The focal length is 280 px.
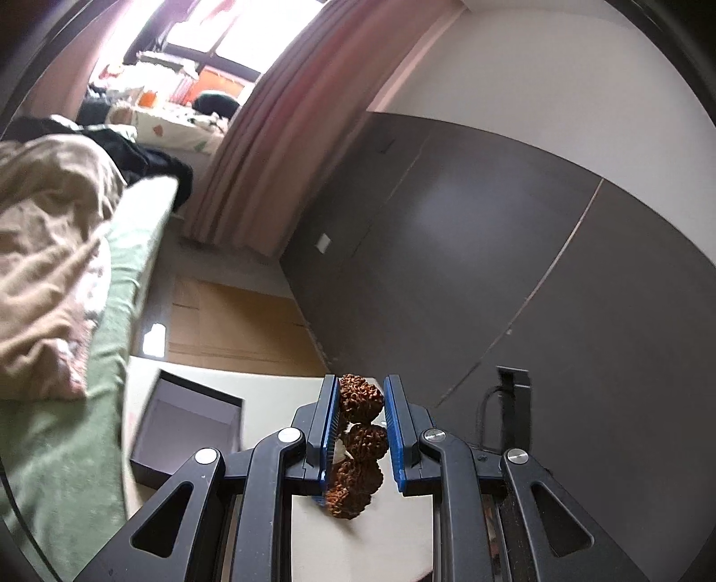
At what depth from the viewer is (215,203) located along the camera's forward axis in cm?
124.9

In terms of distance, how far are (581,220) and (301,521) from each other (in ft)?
2.842

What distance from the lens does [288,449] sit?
0.223ft

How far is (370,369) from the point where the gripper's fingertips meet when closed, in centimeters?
90.1

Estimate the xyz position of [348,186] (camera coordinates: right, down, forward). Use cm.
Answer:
(-6.0, -65.6, 134.6)

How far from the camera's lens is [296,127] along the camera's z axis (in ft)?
3.987

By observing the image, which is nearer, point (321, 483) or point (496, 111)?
point (321, 483)

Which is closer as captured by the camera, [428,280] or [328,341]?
[428,280]

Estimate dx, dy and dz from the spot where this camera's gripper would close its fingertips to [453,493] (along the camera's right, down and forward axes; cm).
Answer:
(2.2, 0.7, -8.0)

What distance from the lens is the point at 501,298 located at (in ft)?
2.281

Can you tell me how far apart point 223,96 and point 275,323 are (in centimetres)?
139.0

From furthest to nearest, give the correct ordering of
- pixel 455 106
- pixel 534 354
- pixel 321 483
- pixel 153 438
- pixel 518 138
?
1. pixel 455 106
2. pixel 518 138
3. pixel 534 354
4. pixel 153 438
5. pixel 321 483

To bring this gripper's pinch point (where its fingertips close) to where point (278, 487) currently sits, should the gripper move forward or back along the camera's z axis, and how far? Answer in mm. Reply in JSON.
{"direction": "back", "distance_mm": 78}

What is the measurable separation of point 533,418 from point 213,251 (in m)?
1.673

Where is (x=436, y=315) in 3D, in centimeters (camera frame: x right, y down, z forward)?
(24.2, 1.6, 84.7)

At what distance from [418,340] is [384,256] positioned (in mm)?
371

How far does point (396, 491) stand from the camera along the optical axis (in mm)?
330

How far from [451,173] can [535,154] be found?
33.2 centimetres

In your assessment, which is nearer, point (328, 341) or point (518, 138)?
point (518, 138)

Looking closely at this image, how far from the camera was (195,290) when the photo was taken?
108.9cm

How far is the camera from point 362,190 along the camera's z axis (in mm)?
1253

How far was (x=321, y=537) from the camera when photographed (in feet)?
0.733

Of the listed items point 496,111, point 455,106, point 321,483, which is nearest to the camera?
point 321,483

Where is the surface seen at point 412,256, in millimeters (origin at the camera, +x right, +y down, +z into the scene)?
(190, -195, 962)

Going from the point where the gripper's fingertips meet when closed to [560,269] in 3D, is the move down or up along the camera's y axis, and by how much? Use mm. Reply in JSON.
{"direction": "up", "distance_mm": 142}

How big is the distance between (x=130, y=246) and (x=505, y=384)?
67.7 cm

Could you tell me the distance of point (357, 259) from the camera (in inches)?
46.47
